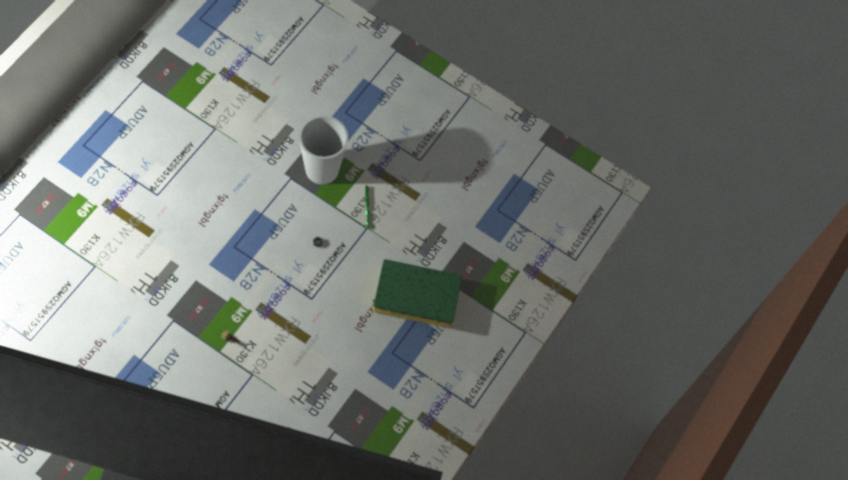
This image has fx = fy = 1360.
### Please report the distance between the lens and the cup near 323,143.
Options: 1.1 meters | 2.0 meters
2.0 meters

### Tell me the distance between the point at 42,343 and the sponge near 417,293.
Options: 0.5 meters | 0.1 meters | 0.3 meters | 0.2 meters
0.5 meters

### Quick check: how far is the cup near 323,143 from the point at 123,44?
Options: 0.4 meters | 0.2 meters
0.4 meters

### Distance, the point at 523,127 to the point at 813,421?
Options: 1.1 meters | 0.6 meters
1.1 meters

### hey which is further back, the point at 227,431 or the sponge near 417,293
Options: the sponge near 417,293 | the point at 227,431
the sponge near 417,293

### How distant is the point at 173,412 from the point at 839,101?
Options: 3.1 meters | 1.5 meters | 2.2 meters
2.2 meters

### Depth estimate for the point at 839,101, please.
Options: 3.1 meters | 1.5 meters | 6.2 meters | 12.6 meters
3.1 meters

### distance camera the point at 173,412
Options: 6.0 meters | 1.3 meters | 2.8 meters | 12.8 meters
1.3 meters

